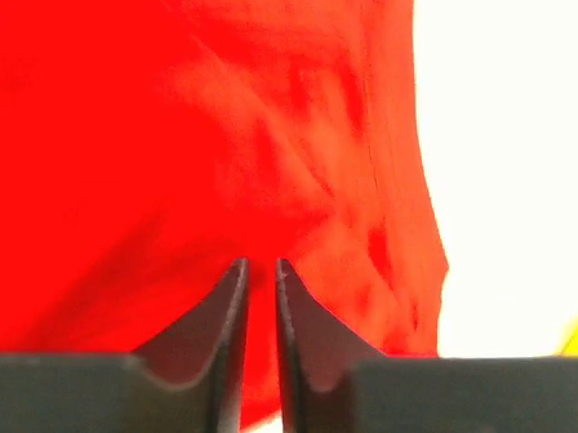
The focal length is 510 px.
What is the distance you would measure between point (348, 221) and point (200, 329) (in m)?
0.098

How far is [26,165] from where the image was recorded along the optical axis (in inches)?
5.04

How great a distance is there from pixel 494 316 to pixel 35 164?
220mm

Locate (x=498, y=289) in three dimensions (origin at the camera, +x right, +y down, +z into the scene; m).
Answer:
(0.102, 0.035, 0.252)

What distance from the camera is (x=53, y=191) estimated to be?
13.2 centimetres

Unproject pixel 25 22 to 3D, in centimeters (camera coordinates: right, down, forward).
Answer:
(-6.6, -4.8, 12.1)

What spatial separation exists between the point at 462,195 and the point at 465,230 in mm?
17

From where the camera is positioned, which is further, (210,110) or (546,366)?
(210,110)

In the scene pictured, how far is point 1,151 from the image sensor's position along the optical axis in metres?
0.125

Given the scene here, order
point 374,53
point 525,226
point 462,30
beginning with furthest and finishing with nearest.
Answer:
point 525,226, point 462,30, point 374,53

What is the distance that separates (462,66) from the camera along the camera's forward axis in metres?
0.201

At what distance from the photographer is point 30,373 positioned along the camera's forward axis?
0.108 ft

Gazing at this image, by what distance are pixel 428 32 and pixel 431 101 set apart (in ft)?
0.084

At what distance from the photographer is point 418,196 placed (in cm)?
20.5

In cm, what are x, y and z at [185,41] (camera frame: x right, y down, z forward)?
(-2.9, -4.9, 14.0)

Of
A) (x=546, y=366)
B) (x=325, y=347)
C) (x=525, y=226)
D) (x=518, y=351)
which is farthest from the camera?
(x=518, y=351)

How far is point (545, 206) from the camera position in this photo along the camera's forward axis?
25.2 cm

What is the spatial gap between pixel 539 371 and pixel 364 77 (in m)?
0.150

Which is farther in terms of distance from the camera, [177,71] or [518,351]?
[518,351]

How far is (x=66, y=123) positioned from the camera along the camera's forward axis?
131mm

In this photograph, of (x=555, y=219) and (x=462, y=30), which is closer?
(x=462, y=30)

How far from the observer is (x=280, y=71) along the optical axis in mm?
156

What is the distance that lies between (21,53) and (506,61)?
18.3 cm
